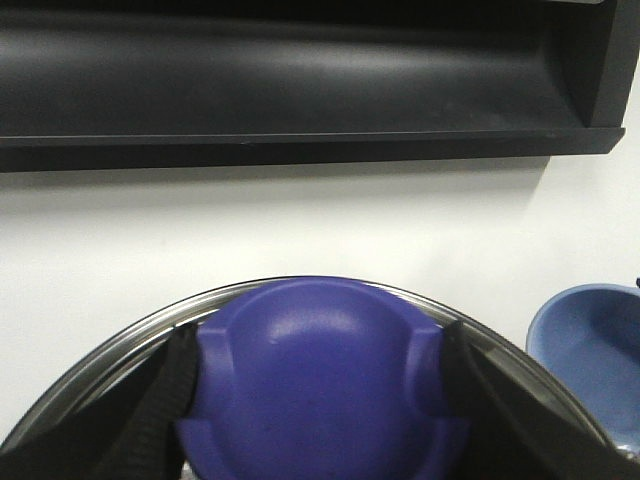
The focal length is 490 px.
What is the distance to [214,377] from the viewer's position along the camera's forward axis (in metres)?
0.101

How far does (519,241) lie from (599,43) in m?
0.198

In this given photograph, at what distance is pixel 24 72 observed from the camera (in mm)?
320

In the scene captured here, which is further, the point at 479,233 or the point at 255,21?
the point at 479,233

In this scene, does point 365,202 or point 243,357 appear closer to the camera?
point 243,357

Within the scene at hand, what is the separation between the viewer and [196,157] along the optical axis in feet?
1.096

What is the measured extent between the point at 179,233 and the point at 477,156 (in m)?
0.254

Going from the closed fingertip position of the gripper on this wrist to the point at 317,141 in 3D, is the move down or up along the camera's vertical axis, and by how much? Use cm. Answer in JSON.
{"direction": "up", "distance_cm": 8.9}

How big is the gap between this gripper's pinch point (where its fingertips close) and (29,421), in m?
0.088

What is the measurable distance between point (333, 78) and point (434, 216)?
17.7cm

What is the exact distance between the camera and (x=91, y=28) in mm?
335

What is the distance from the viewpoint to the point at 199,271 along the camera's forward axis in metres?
0.426

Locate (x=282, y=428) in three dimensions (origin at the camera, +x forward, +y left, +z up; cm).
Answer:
(10.1, 0.8, -4.2)

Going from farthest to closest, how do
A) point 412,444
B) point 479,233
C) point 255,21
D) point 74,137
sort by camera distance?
point 479,233 > point 255,21 > point 74,137 > point 412,444

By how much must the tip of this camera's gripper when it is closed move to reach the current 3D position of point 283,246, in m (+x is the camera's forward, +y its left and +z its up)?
(0.327, 0.033, 0.009)

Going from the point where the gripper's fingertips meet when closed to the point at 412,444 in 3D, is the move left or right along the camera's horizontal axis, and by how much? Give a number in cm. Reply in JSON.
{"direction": "right", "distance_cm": 1.9}

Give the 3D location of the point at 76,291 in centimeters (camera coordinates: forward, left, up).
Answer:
(40.1, 19.7, -5.7)

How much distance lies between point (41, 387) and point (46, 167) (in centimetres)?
20.9

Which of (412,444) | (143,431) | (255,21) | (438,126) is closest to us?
(143,431)

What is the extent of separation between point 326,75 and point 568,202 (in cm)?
30.3

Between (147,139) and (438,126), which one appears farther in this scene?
(438,126)

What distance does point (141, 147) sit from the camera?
1.049ft

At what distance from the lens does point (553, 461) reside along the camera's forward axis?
6.6 centimetres

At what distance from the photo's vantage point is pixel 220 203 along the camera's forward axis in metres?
0.417

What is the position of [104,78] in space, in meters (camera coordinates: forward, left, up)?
(0.332, 0.144, 0.095)

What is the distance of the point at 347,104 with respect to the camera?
375 mm

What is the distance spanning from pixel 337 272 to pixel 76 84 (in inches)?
10.36
